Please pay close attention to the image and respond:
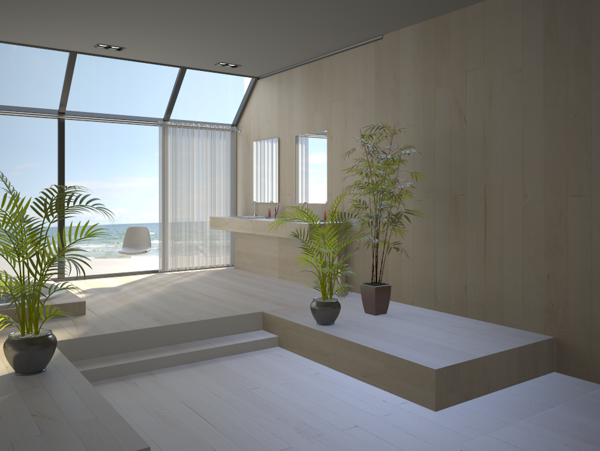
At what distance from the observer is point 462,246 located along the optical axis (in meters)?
4.95

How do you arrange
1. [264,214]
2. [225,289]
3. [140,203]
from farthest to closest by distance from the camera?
[140,203]
[264,214]
[225,289]

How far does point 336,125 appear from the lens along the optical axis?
6331mm

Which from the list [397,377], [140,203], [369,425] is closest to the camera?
[369,425]

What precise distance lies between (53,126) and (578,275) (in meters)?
15.7

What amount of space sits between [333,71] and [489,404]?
4093mm

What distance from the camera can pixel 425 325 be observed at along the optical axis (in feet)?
15.2

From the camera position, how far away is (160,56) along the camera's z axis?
21.4 ft

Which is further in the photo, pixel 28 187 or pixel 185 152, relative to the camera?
pixel 28 187

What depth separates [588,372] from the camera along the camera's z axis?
13.4 ft

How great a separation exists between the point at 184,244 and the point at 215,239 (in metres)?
0.47

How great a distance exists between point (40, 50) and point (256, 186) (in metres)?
11.7

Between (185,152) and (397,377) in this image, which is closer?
(397,377)

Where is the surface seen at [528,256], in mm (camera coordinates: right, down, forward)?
(1823, 246, 4426)

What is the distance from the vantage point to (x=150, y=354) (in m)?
4.41

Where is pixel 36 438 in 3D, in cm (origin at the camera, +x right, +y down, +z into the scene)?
(-118, 95, 252)

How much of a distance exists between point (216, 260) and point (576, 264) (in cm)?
518

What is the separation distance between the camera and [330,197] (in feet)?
21.2

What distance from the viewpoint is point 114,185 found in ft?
56.0

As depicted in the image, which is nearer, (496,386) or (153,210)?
(496,386)

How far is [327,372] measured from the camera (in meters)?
4.26

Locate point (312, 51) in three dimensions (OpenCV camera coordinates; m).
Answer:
(0.15, -2.02, 6.32)

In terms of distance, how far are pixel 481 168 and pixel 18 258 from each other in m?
3.62
